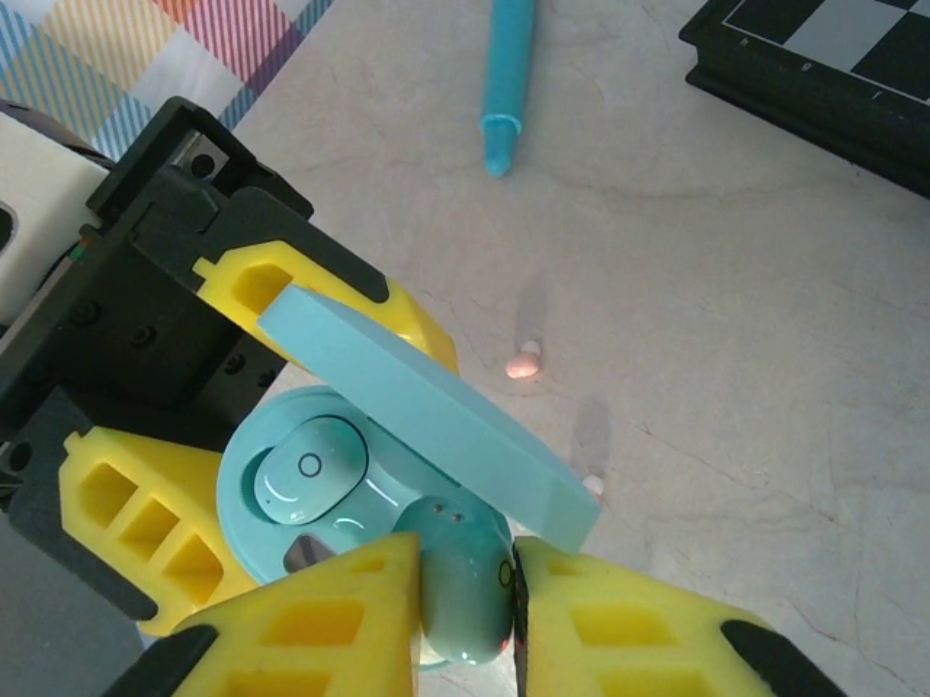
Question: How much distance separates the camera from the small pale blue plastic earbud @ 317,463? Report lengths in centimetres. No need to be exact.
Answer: 10 centimetres

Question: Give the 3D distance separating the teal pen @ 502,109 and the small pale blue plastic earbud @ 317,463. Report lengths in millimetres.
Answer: 372 millimetres

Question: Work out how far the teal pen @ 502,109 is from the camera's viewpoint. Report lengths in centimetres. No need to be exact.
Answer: 41 centimetres

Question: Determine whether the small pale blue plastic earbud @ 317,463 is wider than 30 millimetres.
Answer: No

